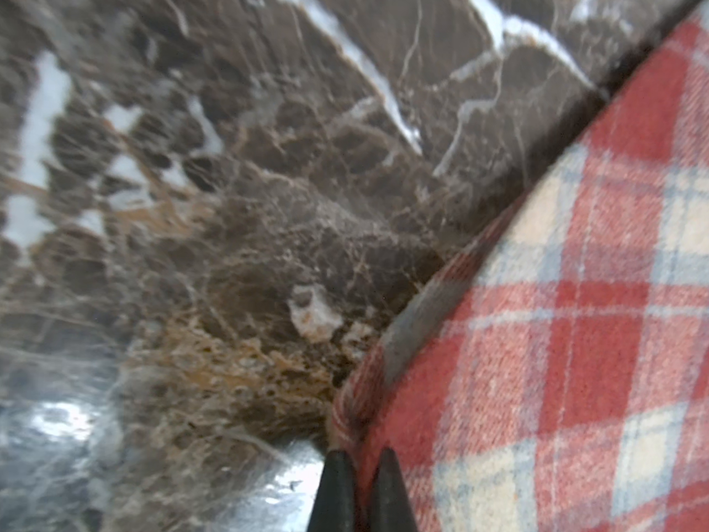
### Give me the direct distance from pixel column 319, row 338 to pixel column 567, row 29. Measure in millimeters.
About 130 mm

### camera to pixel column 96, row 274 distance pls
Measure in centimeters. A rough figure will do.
About 9 cm

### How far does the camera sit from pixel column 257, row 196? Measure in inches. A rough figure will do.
About 4 in

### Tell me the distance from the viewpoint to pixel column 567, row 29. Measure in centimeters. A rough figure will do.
About 13 cm

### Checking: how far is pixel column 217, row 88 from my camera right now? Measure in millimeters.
About 91 mm

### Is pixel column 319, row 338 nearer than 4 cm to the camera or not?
No

